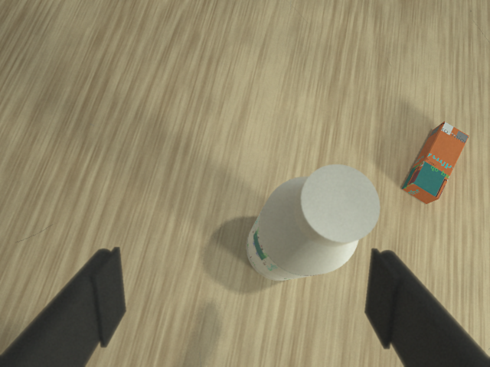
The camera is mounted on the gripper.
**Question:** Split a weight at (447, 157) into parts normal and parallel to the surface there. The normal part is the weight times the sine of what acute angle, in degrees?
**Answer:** approx. 90°

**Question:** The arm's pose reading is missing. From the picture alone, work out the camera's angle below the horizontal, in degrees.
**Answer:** approx. 72°

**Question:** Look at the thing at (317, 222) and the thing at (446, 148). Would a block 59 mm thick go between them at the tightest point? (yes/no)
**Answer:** yes

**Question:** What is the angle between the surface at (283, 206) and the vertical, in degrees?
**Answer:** approx. 22°

